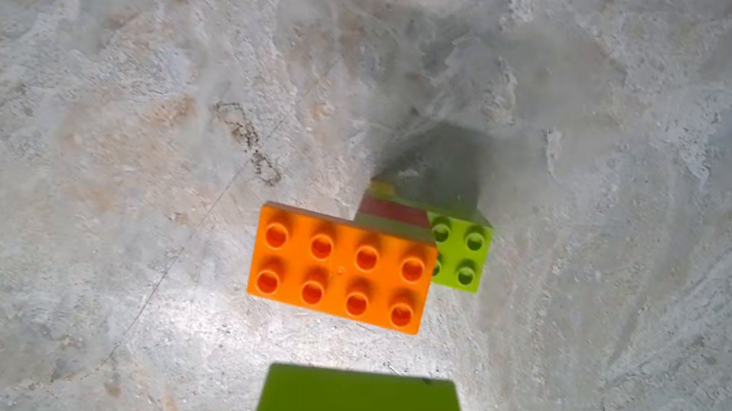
Hauling the long orange head brick at pixel [340, 269] over to the green body brick at pixel [459, 253], which side of the long orange head brick at pixel [340, 269] is the leading side, right or left?
Right.
From the camera, which is not to the left of the other, the long orange head brick at pixel [340, 269] or the green body brick at pixel [459, 253]?
The green body brick.
